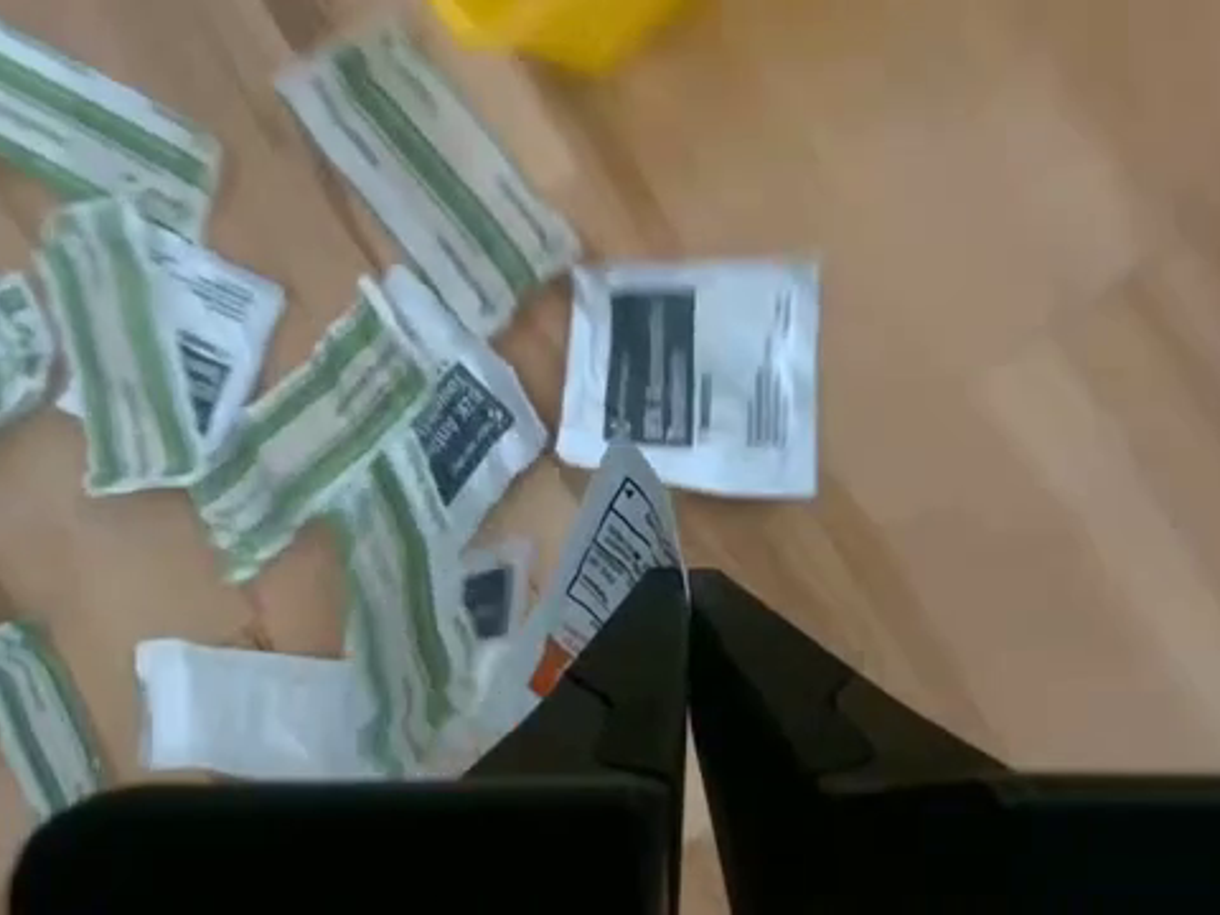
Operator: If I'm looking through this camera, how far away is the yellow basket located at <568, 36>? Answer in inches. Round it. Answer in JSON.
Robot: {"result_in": 6}
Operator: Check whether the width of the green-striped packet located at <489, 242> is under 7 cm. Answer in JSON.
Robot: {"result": true}
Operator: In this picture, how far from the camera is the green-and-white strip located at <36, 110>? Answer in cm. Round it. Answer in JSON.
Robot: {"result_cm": 23}
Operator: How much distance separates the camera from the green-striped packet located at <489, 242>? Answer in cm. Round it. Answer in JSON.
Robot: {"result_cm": 19}
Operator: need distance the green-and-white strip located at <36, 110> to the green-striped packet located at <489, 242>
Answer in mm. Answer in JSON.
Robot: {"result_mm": 141}
